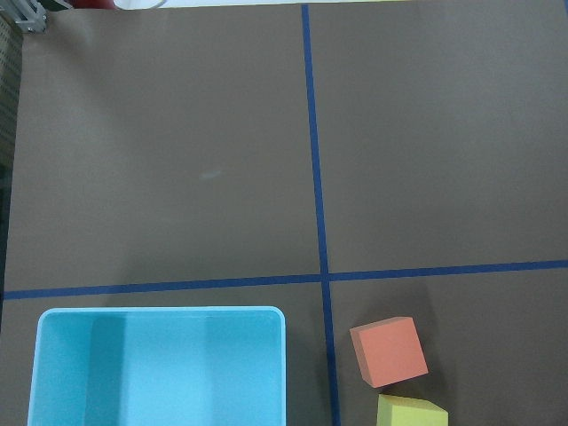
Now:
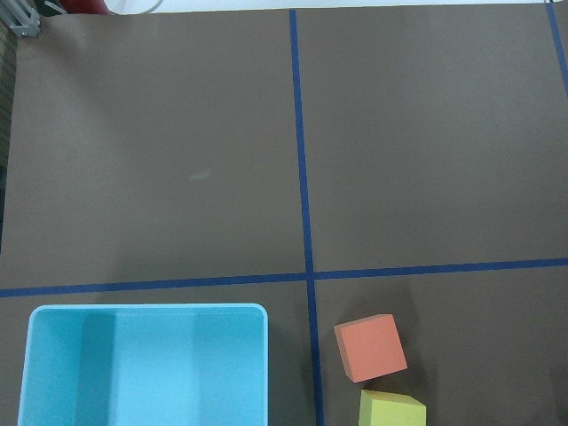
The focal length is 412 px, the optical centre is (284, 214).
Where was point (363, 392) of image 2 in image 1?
[381, 397]
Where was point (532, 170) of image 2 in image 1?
[553, 168]
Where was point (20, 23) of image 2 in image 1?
[26, 18]
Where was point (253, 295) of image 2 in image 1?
[266, 296]
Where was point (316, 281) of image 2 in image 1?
[331, 283]
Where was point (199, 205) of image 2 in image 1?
[210, 204]
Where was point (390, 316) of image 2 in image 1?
[410, 319]
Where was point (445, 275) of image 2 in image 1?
[464, 276]
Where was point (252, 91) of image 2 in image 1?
[264, 88]
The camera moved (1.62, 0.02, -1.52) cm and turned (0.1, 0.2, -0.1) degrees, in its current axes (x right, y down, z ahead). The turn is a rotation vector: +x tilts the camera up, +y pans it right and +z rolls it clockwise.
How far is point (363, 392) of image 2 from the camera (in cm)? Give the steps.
Same point in image 1: (381, 397)
Lens distortion: small
Without the rotation = (381, 397) rotated by (-0.1, -0.2, 0.1) degrees = (379, 398)
Shift in x = 379 - 363 = 16 px
Pixels from centre = 379 - 284 = 95 px
Depth = (focal length * move right - pixels from centre * move ahead) / shift = (412 * 1.62 - 95 * (-1.52)) / 16 = (667.44 - (-144.4)) / 16 = 811.84 / 16 = 50.7 cm
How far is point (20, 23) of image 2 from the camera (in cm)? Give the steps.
Same point in image 1: (26, 18)
Lens distortion: small
Without the rotation = (26, 18) rotated by (-0.1, -0.2, 0.1) degrees = (25, 18)
Shift in x = 25 - 20 = 5 px, too small to triangulate
Depth ~ 57.9 cm
